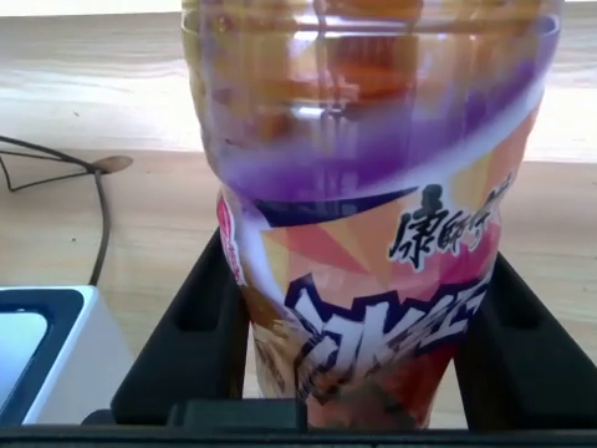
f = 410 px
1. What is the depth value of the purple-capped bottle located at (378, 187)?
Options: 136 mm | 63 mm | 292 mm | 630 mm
63 mm
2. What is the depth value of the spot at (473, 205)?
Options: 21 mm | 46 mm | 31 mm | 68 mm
68 mm
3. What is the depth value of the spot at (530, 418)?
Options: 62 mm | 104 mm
62 mm
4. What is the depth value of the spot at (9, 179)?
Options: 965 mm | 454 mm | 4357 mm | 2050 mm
454 mm
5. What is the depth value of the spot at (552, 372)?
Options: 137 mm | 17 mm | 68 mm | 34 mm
68 mm
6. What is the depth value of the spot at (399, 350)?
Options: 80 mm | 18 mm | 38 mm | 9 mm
80 mm
